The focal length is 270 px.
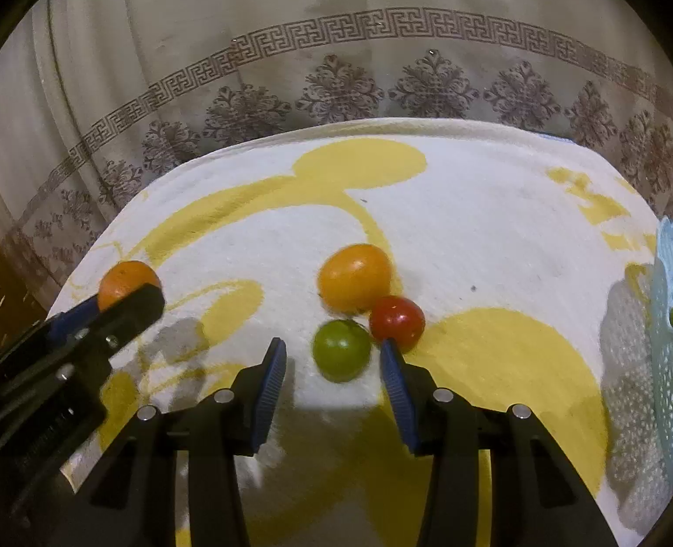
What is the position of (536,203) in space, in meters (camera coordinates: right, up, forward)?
(0.169, 0.059, 0.176)

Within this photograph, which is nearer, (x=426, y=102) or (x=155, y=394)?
(x=155, y=394)

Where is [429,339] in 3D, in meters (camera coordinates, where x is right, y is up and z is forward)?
(0.050, -0.035, 0.135)

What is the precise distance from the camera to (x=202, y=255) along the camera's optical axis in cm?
21.5

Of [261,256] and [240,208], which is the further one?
[240,208]

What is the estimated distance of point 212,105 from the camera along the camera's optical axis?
1.237ft

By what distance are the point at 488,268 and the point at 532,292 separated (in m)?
0.035

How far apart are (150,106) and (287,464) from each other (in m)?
0.592

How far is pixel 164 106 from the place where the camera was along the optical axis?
36.0 centimetres

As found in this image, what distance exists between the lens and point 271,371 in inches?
3.68

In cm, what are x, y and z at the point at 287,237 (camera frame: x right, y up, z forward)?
(-3.9, 2.8, 20.9)

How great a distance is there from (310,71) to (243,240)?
307 millimetres

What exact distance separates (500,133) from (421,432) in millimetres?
337

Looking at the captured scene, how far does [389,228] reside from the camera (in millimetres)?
194

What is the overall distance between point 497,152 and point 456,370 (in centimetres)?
24.7

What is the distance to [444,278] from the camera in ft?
0.516

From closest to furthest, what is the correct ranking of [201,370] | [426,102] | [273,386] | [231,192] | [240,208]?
[273,386] → [201,370] → [240,208] → [231,192] → [426,102]

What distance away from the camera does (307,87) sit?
1.144ft

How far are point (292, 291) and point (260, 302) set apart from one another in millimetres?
23

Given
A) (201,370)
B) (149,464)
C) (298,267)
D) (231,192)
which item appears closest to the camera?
(149,464)

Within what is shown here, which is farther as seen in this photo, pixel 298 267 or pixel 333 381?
pixel 298 267

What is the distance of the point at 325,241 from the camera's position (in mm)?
198

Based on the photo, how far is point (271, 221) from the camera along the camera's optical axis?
226 mm
